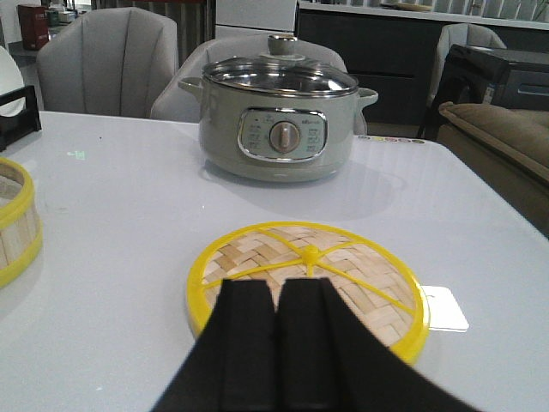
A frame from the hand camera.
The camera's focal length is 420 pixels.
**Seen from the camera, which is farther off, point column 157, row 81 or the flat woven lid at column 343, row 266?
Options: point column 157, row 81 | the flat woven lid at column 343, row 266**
point column 157, row 81

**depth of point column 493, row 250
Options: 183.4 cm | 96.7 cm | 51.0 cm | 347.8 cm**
51.0 cm

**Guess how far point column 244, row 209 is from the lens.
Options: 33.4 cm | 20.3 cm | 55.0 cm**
55.0 cm

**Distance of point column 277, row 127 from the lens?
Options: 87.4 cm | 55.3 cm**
55.3 cm

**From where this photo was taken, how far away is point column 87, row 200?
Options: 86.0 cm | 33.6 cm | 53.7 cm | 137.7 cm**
53.7 cm

